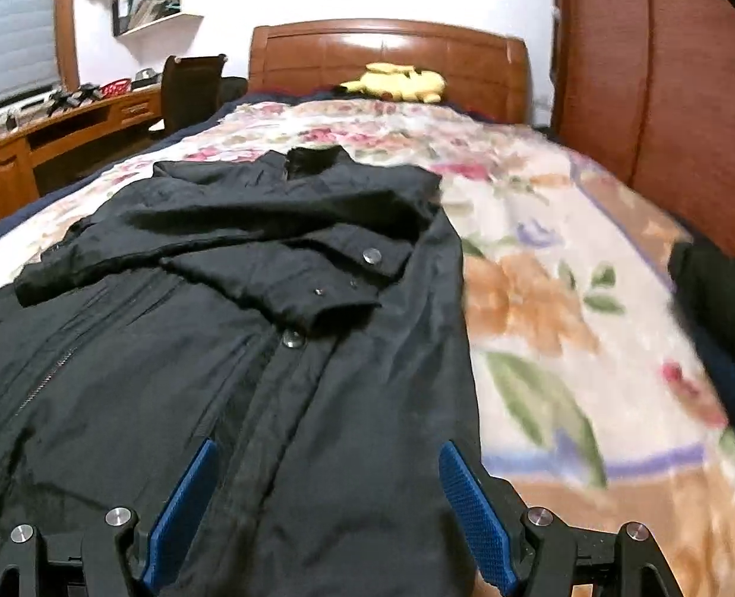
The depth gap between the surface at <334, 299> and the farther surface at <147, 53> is 1.49 metres.
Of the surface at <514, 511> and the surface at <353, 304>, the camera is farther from the surface at <353, 304>.
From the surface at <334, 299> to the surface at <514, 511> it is 0.19 metres.
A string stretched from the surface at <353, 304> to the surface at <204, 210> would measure 0.20 metres.
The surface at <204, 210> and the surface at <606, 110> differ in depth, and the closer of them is the surface at <204, 210>.
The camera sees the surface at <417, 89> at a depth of 1.51 metres.
